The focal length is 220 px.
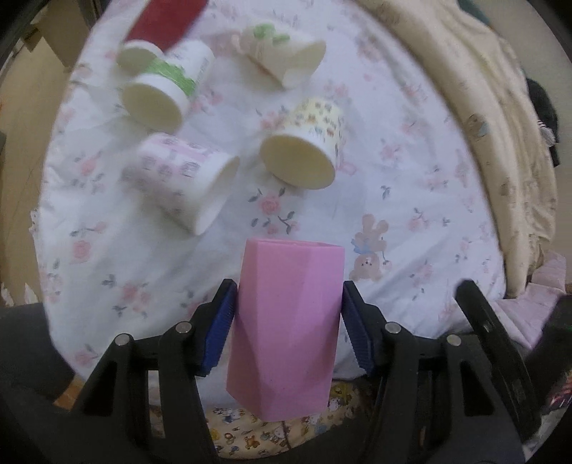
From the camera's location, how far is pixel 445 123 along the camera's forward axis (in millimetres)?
286

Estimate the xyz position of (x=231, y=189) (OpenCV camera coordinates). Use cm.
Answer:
(-5.2, -3.7, 20.0)

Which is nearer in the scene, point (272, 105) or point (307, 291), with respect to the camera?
point (307, 291)

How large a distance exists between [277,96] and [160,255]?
0.667ft

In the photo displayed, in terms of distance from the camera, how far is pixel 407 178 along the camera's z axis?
26.3cm

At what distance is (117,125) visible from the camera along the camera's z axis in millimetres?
156

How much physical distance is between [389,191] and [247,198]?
0.174m

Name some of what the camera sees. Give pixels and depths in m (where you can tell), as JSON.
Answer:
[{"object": "faceted cup", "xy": [286, 332], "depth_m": 0.089}, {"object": "bed", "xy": [410, 199], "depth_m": 0.262}, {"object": "quilt", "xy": [501, 143]}]

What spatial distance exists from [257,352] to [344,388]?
1.051 ft

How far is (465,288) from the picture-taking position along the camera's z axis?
108mm

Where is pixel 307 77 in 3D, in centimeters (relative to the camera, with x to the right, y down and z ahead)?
(2.5, -18.4, 22.1)

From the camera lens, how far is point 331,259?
98 millimetres

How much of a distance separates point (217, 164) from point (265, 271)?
3.31 inches

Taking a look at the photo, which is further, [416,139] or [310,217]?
[416,139]

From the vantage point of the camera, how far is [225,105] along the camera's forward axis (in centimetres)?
19.7

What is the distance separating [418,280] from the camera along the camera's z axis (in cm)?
25.6

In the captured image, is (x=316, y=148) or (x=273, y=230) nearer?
(x=316, y=148)

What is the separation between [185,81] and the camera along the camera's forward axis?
13.8 cm
